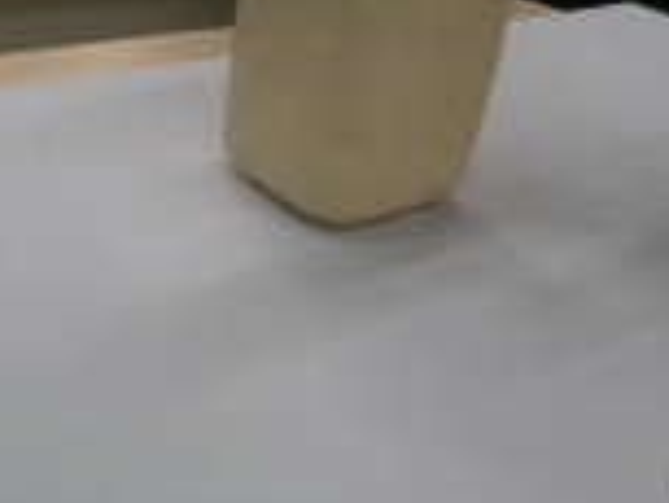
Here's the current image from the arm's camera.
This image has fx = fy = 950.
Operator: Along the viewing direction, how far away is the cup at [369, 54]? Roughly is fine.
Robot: roughly 13 inches
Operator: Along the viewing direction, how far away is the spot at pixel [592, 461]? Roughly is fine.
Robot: roughly 11 inches
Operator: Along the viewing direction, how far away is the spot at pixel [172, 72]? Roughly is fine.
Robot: roughly 19 inches
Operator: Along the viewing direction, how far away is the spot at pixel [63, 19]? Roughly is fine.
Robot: roughly 66 inches
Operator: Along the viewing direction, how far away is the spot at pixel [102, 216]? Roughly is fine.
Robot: roughly 14 inches
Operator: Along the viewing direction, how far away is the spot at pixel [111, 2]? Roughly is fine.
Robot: roughly 68 inches
